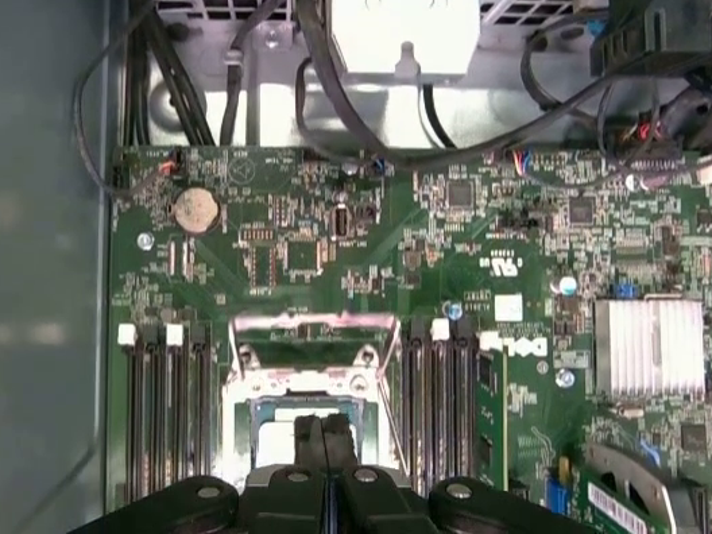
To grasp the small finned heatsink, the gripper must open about 4.8 cm.
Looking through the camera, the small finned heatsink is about 24.1 cm away.
